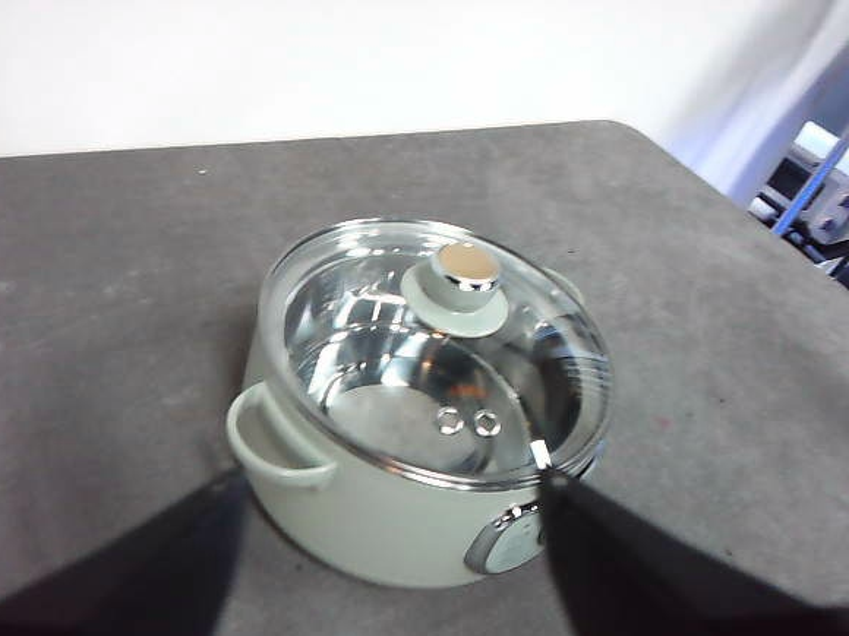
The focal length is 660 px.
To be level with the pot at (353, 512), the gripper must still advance 20.7 cm.
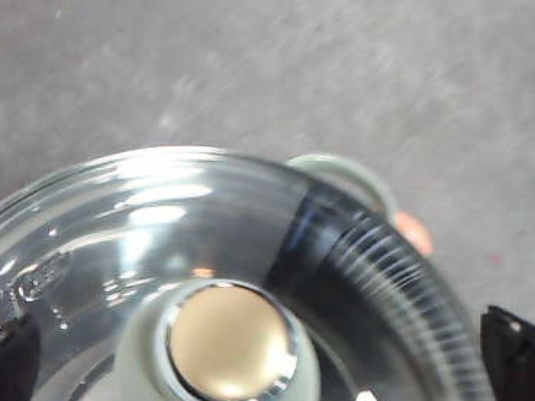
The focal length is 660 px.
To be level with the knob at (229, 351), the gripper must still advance 6.4 cm.
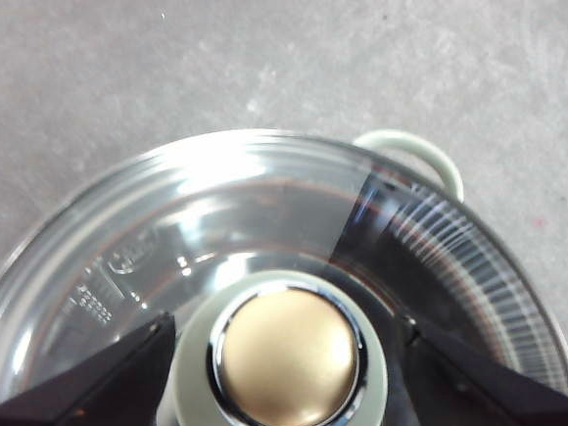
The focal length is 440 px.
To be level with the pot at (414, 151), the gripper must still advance 14.1 cm.
